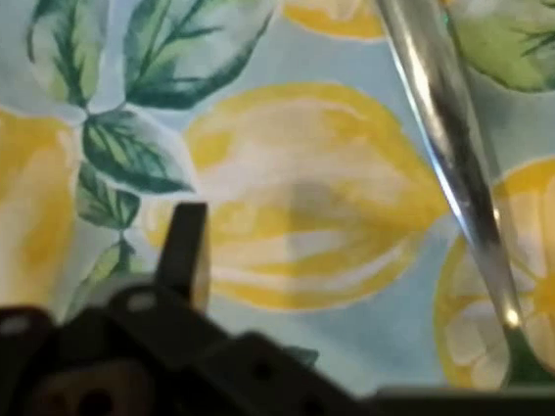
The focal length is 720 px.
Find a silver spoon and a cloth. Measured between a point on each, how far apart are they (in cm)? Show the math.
Silver spoon: pixel (412, 14), depth ≈ 19.0 cm
Cloth: pixel (13, 28), depth ≈ 20.6 cm
Difference across the image ≈ 11.1 cm
Depth difference = 20.6 − 19.0 = 1.6 cm
Straight-line distance = √(difference across the image² + depth difference²) = √(11.1² + 1.6²) = 11.2 cm
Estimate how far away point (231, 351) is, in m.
0.095
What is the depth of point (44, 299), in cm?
20.7
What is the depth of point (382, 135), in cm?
19.8
